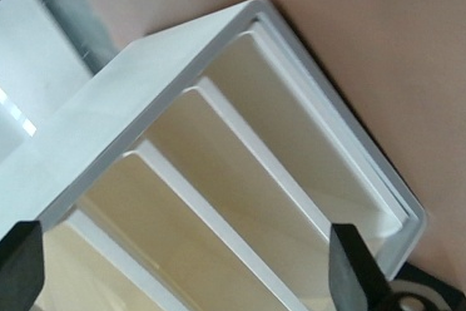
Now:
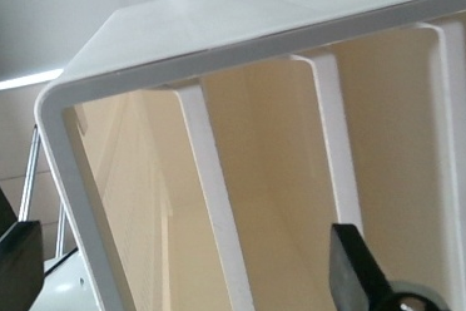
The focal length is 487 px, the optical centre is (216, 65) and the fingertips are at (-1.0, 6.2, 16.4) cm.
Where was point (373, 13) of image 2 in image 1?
[155, 101]
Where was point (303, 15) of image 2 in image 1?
[116, 126]
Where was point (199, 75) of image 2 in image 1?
[74, 202]
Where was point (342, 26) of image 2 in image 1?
[142, 120]
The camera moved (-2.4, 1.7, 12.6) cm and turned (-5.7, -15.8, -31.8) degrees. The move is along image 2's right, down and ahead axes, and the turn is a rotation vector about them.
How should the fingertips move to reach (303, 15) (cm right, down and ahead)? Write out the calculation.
Match in image 1: (116, 126)
Lens distortion: small
With the camera's turn undone = (116, 126) rotated by (5.7, 15.8, 31.8) degrees = (242, 54)
Disparity in x = 242 − 303 = -61 px
Pixels from centre = 242 − 216 = 26 px
Depth = (focal length × move right − pixels from centre × move ahead) ÷ disparity = (487 × (-2.4) − 26 × 12.6) ÷ (-61) = (-1168.8 − 327.6) ÷ (-61) = -1496.4 ÷ (-61) = 24.5 cm
Right of the camera = (x − centre x) × depth ÷ focal length = (303 − 216) × 24.5 ÷ 487 = 4.4 cm
Down from the camera = (y − centre y) × depth ÷ focal length = (15 − 65) × 24.5 ÷ 487 = -2.5 cm
Offset = (right, down, depth) − fingertips = (4.4, -2.5, 24.5) − (-1.0, 6.2, 16.4) = (5.4, -8.7, 8.1) cm
If I closed now, would that point be between the fingertips? no
